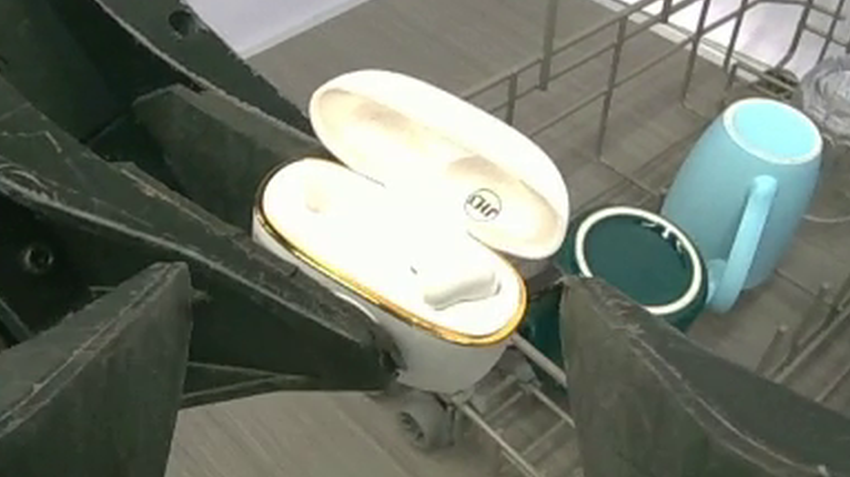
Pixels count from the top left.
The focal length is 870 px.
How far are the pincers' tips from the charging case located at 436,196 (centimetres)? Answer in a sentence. Distance from the claw tips to the charging case is estimated at 2.4cm.
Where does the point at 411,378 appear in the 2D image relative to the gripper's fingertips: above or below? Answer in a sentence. The point at 411,378 appears below the gripper's fingertips in the 2D image.
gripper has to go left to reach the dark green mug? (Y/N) N
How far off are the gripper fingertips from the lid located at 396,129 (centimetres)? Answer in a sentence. The distance from the fingertips to the lid located at 396,129 is 3.2cm.
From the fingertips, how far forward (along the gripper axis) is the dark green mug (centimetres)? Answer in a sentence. The dark green mug lies ahead of the gripper tips, along the gripper axis, by 19.1cm.
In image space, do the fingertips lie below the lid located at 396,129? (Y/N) Y.
